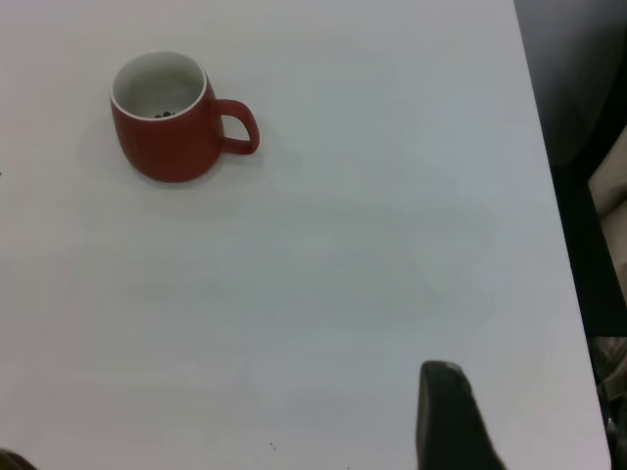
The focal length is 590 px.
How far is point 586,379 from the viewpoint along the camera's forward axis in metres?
0.479

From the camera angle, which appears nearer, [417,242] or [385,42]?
[417,242]

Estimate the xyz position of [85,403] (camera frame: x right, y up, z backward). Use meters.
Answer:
(-0.170, -0.126, -0.460)

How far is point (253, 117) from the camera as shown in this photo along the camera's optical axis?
542 millimetres

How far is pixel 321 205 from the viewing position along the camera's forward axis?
55.2 cm

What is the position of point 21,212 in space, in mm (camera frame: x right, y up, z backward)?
(-258, 24, -540)

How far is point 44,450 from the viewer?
44.3cm

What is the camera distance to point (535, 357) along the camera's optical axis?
486mm

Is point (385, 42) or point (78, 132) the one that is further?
point (385, 42)

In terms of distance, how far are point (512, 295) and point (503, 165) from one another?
13.6cm

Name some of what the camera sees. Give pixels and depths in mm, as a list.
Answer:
- red cup (171, 137): 501 mm

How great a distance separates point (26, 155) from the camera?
57.1cm

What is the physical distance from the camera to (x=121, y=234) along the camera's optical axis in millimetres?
532

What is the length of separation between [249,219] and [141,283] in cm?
11.0

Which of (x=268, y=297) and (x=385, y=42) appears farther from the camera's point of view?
(x=385, y=42)

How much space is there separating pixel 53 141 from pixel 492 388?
0.458 meters

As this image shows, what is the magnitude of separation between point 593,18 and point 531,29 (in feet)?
0.312

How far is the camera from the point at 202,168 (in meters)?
0.554
